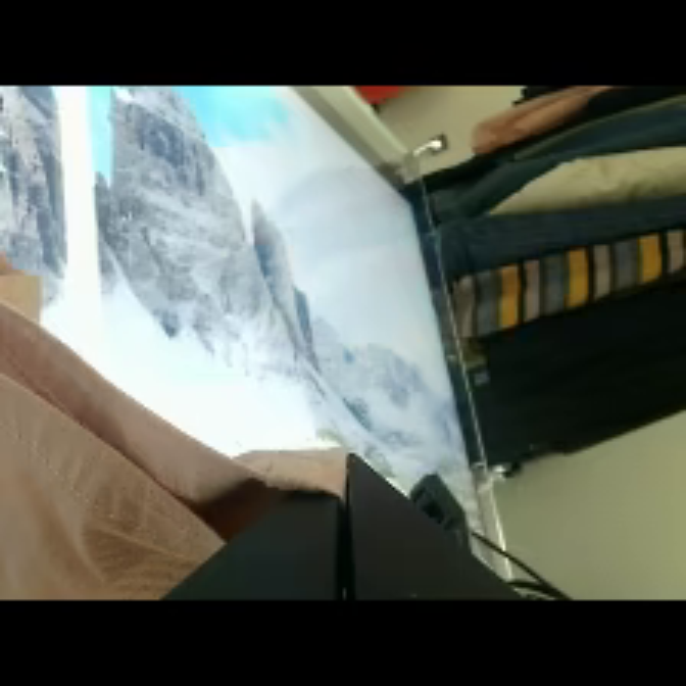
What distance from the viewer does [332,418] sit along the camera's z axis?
2.506ft

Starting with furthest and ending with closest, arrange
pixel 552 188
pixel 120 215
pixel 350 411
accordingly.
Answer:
pixel 552 188 > pixel 350 411 > pixel 120 215

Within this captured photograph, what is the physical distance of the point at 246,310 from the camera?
0.69 metres

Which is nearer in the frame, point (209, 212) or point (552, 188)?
point (209, 212)

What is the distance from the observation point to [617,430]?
1298mm

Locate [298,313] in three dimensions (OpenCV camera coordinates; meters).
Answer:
(-0.022, -0.044, 0.778)

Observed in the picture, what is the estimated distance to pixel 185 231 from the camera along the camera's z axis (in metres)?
0.65

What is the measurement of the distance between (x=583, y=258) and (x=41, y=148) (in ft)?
2.92

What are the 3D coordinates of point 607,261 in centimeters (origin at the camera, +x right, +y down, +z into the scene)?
(45.5, -14.8, 116.2)

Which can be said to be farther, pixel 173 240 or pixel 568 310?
pixel 568 310

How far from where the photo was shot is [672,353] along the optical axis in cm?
123.8

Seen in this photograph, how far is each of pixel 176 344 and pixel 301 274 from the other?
0.870 ft

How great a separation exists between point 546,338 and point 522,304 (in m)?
0.09

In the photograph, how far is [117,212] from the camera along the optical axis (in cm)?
57.6

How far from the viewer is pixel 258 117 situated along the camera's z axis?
33.90 inches

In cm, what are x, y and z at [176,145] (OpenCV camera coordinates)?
(-13.4, -19.5, 68.3)

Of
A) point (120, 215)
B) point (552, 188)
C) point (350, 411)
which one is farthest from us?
point (552, 188)

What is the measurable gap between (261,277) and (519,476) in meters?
1.01

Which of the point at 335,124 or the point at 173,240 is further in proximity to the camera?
the point at 335,124

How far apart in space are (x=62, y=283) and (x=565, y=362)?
953 millimetres

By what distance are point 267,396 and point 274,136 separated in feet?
1.19

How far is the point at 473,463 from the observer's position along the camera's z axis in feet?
3.55

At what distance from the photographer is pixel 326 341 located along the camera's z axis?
81.1 cm
